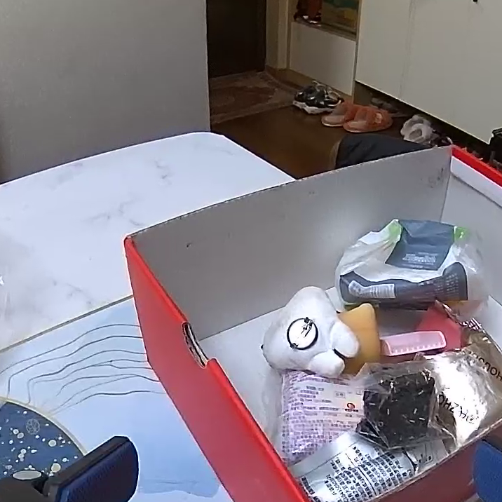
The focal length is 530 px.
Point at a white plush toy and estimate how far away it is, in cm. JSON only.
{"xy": [306, 337], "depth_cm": 30.6}
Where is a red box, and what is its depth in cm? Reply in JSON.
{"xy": [212, 274], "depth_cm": 35.4}
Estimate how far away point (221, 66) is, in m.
2.89
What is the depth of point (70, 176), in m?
0.57
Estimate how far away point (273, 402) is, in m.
0.33
